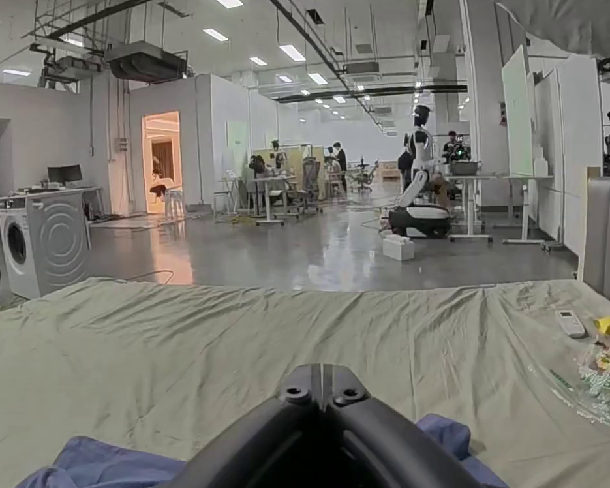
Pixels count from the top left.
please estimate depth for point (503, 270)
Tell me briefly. It's roughly 9.0 feet from the lens.
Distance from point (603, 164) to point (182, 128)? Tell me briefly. Around 24.4 feet, point to point.
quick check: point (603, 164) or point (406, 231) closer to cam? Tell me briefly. Point (603, 164) is closest.
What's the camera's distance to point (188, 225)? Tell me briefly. Roughly 20.7 feet from the viewpoint.
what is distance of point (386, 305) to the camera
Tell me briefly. It's 3.5 feet away.
